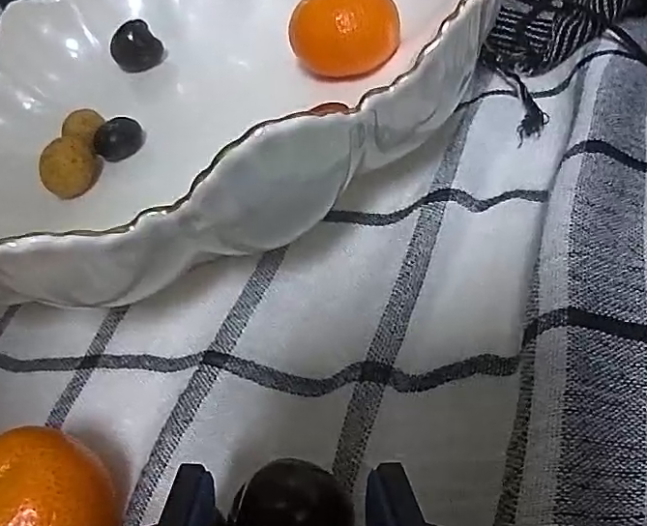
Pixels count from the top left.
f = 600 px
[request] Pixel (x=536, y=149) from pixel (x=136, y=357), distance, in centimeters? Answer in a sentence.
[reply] The distance from pixel (x=536, y=149) to pixel (x=136, y=357) is 15 cm.
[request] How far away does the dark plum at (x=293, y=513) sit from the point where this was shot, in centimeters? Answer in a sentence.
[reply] Measured from the camera, the dark plum at (x=293, y=513) is 11 cm away.
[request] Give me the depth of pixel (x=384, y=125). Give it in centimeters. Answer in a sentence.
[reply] Pixel (x=384, y=125) lies at roughly 15 cm from the camera.
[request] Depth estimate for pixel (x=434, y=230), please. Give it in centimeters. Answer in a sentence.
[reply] The depth of pixel (x=434, y=230) is 17 cm.
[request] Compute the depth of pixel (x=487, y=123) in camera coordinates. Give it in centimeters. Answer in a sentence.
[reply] Seen from the camera, pixel (x=487, y=123) lies at a depth of 21 cm.
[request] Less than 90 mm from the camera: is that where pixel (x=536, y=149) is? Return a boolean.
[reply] false
